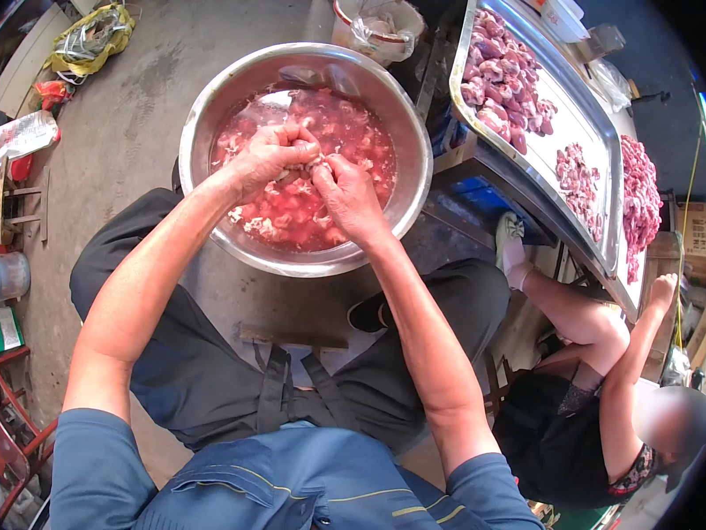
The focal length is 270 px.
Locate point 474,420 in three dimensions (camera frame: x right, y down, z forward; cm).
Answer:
(14.2, 17.2, 24.8)

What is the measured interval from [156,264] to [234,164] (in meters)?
0.131

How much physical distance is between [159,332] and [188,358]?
49 millimetres

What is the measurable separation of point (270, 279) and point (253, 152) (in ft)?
1.583

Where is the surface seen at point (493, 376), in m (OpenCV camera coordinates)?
(0.530, 0.401, 0.845)

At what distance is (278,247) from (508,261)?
2.067 ft

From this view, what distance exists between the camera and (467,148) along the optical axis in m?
0.275

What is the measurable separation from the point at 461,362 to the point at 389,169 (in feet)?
1.092

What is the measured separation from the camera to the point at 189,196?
0.233 metres

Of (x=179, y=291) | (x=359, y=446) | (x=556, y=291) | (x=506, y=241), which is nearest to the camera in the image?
(x=359, y=446)

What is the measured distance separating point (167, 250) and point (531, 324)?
1.240 meters

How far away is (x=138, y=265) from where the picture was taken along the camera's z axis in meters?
0.196

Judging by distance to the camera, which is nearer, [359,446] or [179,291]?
[359,446]

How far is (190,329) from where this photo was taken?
29.8 cm

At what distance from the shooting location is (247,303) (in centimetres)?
68.7

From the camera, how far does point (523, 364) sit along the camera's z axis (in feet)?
3.200

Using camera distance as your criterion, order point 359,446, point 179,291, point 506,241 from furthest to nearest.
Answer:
1. point 506,241
2. point 179,291
3. point 359,446

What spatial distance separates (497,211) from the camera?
781mm

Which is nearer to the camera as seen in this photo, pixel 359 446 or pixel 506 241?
pixel 359 446

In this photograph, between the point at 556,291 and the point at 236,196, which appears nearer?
the point at 236,196

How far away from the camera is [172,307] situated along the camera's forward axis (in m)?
0.289

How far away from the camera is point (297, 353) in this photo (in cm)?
66.7

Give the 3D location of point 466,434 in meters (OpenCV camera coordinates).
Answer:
(0.127, 0.180, 0.232)
